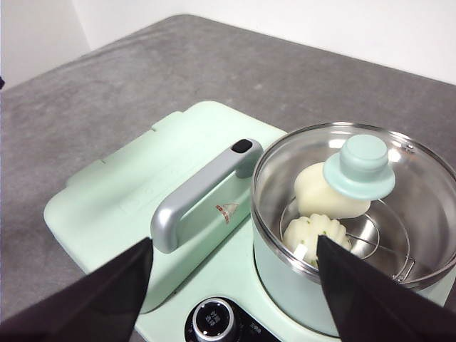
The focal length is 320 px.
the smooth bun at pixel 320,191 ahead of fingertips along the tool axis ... 14.7 centimeters
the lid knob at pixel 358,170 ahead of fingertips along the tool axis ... 9.3 centimeters
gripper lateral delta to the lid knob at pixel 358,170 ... 8.2 centimeters to the right
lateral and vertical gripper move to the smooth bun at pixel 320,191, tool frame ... 7.4 centimeters to the right, then 4.5 centimeters down
